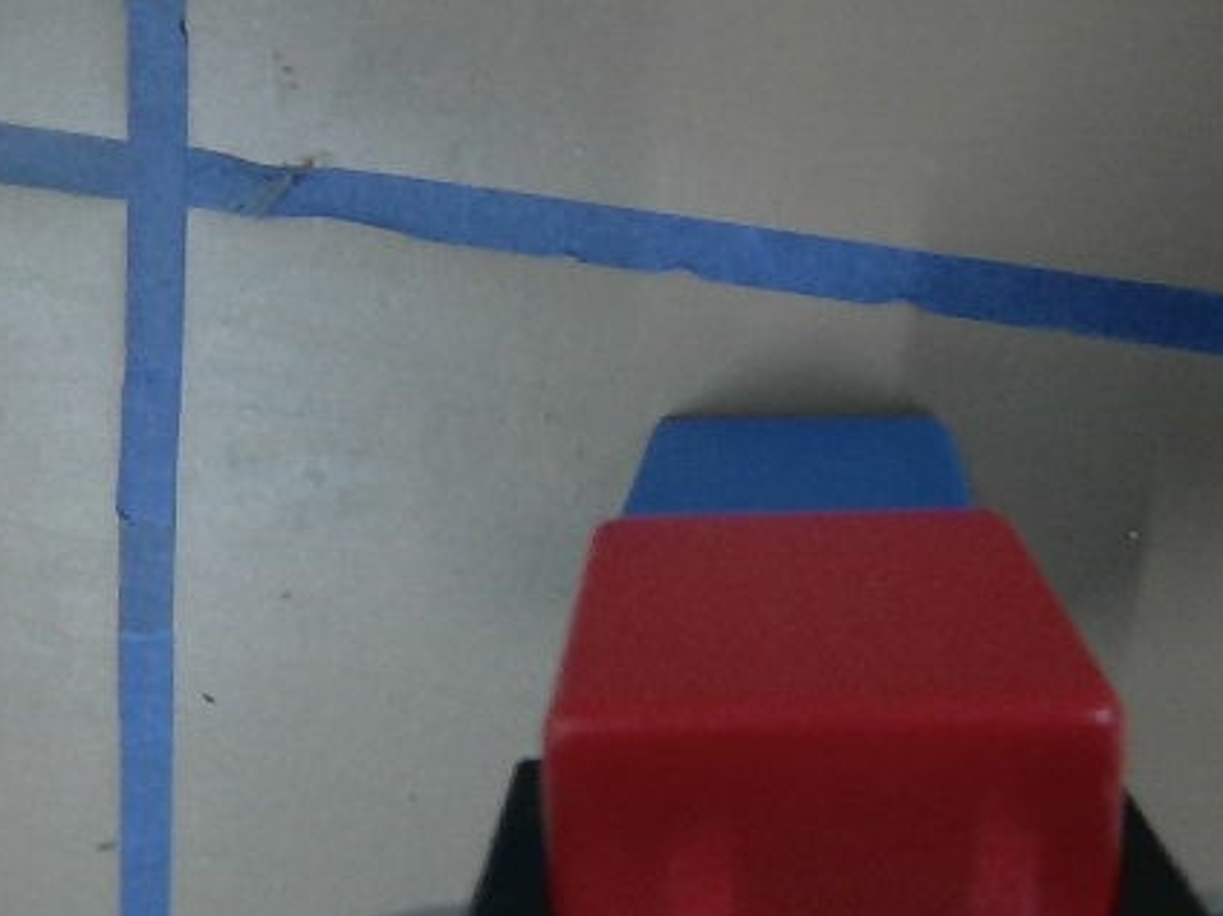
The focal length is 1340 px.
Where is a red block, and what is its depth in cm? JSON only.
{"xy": [834, 761], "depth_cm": 12.5}
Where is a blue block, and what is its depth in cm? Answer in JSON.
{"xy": [706, 460], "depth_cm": 20.3}
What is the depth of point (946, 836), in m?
0.13
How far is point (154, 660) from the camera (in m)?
0.24
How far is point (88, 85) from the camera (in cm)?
21.4
